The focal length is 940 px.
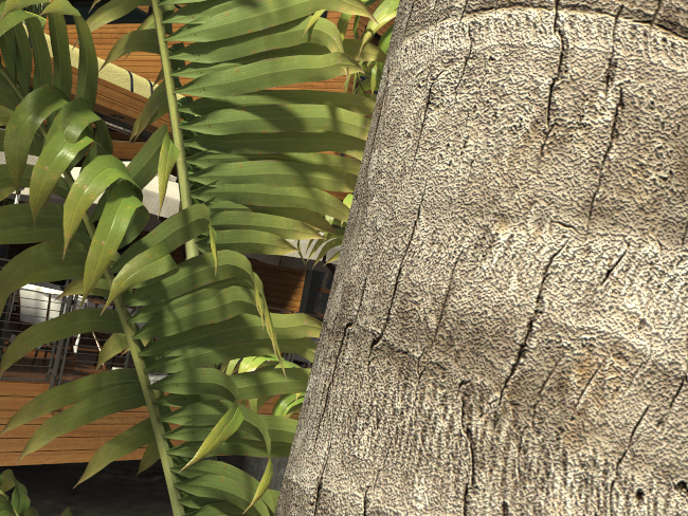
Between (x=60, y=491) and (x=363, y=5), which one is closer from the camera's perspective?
(x=363, y=5)

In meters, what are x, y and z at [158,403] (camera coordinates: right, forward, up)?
(-0.40, 2.05, -0.31)

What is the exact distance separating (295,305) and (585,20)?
15575mm

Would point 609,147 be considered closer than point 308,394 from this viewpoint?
Yes

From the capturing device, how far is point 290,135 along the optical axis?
215cm

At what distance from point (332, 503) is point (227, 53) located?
5.28ft

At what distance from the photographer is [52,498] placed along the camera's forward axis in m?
11.1

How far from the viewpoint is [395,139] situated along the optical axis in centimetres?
65

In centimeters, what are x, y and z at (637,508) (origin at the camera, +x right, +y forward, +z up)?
(16, 52, -14)

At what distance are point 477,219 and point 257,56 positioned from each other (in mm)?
1601

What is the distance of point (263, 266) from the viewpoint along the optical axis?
1656 cm

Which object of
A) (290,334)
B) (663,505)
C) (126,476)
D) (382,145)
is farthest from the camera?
(126,476)

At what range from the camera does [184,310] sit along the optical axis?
6.47 ft

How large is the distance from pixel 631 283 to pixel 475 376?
0.10 metres

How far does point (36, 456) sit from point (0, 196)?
6.54 metres

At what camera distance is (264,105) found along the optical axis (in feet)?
6.90

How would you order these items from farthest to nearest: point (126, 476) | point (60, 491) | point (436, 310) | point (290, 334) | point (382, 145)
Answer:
point (126, 476)
point (60, 491)
point (290, 334)
point (382, 145)
point (436, 310)

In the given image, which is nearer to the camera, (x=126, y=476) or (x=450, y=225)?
(x=450, y=225)

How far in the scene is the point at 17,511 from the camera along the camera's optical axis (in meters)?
2.17

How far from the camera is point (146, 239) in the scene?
194cm

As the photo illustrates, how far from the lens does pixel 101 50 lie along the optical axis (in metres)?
19.5

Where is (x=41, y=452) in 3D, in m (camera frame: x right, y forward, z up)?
(-2.63, 8.26, -1.69)

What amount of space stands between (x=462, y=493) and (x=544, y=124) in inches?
8.9
